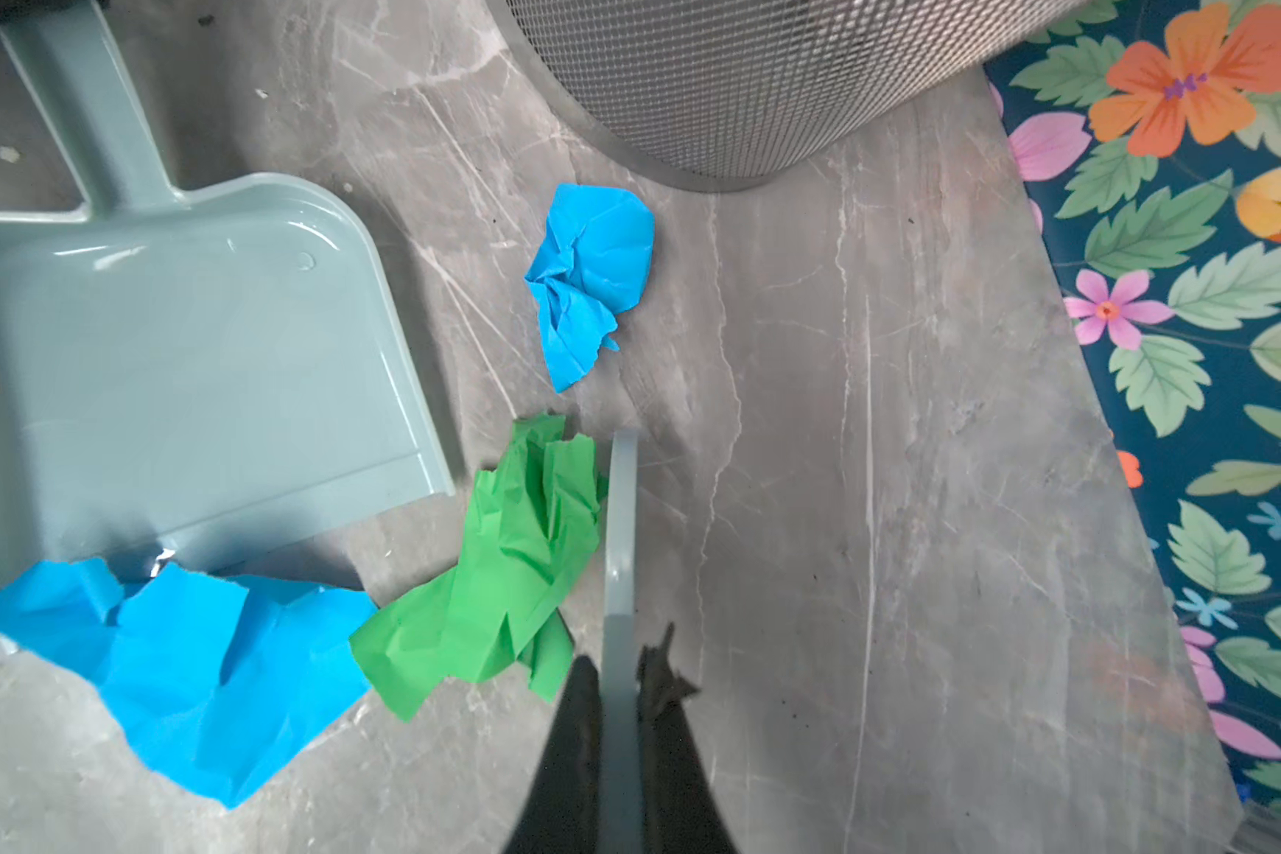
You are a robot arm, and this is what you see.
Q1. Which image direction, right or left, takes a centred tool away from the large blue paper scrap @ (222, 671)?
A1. right

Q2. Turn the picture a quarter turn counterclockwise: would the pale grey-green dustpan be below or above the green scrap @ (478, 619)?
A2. below

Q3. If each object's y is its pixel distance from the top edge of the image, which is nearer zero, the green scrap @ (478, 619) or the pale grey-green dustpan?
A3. the pale grey-green dustpan

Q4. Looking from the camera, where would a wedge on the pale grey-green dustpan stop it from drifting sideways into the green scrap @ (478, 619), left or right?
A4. right

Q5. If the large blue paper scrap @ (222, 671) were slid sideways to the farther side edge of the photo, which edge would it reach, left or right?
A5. right

